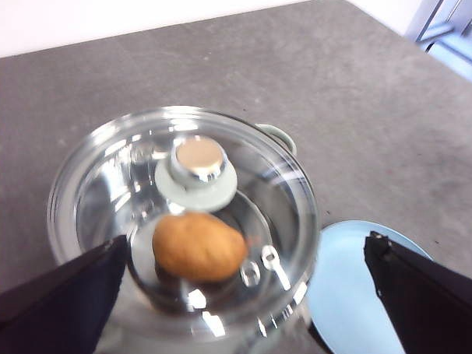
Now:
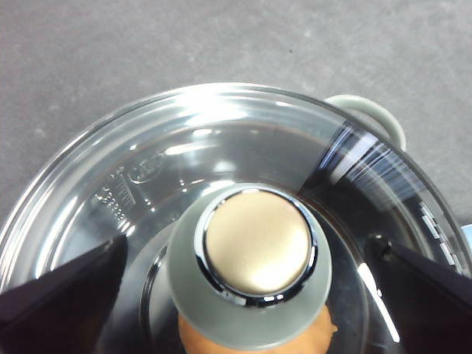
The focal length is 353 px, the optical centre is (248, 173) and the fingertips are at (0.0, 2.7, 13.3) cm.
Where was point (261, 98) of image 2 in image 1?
[214, 118]
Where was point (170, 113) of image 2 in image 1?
[160, 121]
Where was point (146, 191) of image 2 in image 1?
[136, 174]
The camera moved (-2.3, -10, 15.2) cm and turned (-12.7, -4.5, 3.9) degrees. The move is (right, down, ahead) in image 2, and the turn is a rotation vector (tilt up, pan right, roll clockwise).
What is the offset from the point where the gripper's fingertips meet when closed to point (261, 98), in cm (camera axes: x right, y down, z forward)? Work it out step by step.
In image 1: (214, 118)
Lens distortion: small
With the camera's turn undone = (214, 118) rotated by (12.7, 4.5, -3.9) degrees = (234, 36)
Disparity in y = 36 - 98 = -62 px
Pixels from centre = 36 - 173 = -137 px
Depth = (focal length * move down - pixels from centre * move ahead) / disparity = (353 * (-10) - (-137) * 15.2) / (-62) = (-3530 - (-2082.4)) / (-62) = -1447.6 / (-62) = 23.3 cm
Right of the camera = (x - centre x) * depth / focal length = (261 - 248) * 23.3 / 353 = 0.9 cm
Down from the camera = (y - centre y) * depth / focal length = (98 - 173) * 23.3 / 353 = -5.0 cm
From the fingertips = (right, down, depth) - fingertips = (0.9, -5.0, 23.3) - (0.0, 2.7, 13.3) = (0.9, -7.7, 10.0) cm
Would the fingertips close on that exact spot? no
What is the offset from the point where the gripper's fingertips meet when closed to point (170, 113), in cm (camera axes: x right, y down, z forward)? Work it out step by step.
In image 1: (160, 121)
Lens distortion: small
With the camera's turn undone = (160, 121) rotated by (12.7, 4.5, -3.9) degrees = (179, 44)
Disparity in y = 44 - 113 = -69 px
Pixels from centre = 44 - 173 = -129 px
Depth = (focal length * move down - pixels from centre * move ahead) / disparity = (353 * (-10) - (-129) * 15.2) / (-69) = (-3530 - (-1960.8)) / (-69) = -1569.2 / (-69) = 22.7 cm
Right of the camera = (x - centre x) * depth / focal length = (170 - 248) * 22.7 / 353 = -5.0 cm
Down from the camera = (y - centre y) * depth / focal length = (113 - 173) * 22.7 / 353 = -3.9 cm
From the fingertips = (right, down, depth) - fingertips = (-5.0, -3.9, 22.7) - (0.0, 2.7, 13.3) = (-5.0, -6.6, 9.4) cm
Would the fingertips close on that exact spot? no
